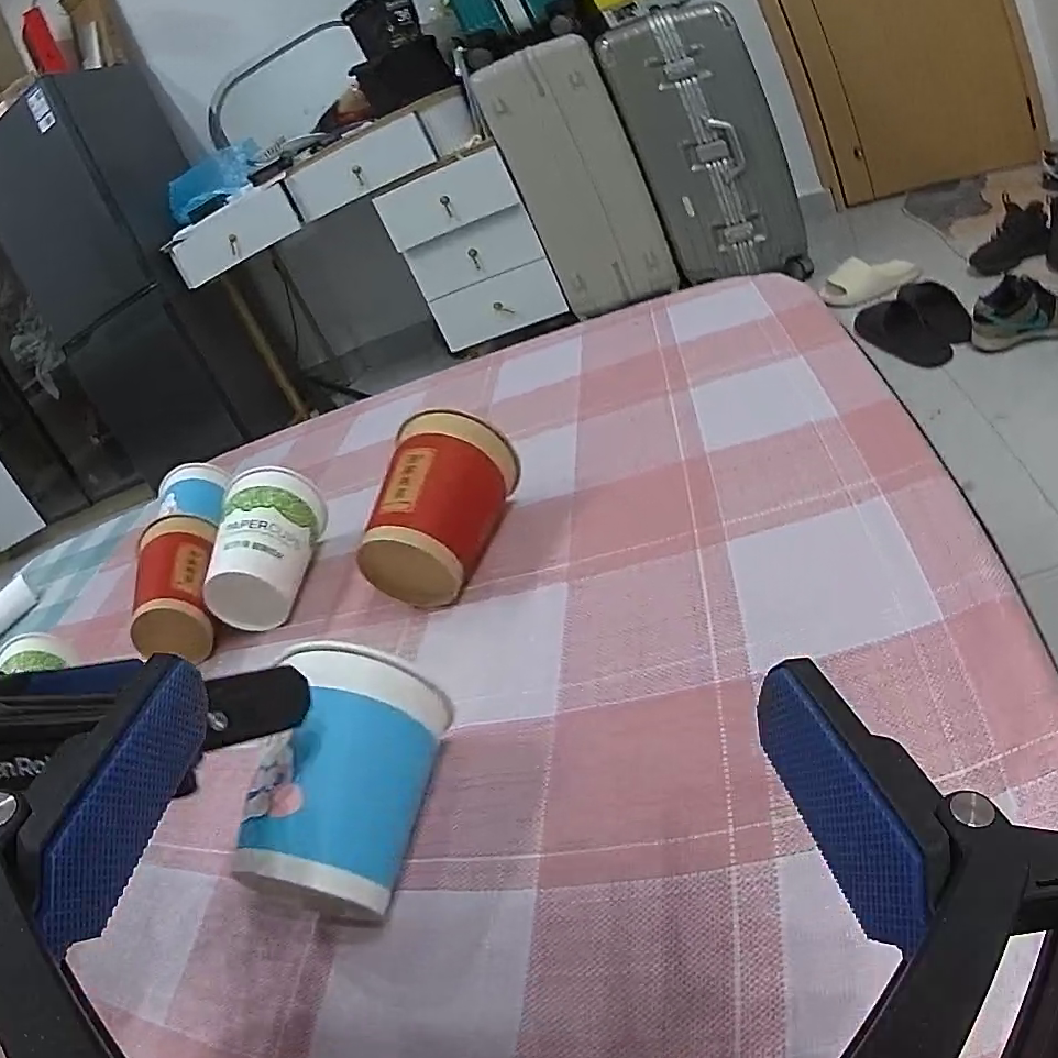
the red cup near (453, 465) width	6.1 centimetres
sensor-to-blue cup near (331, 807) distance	18.9 centimetres
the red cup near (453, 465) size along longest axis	10.2 centimetres
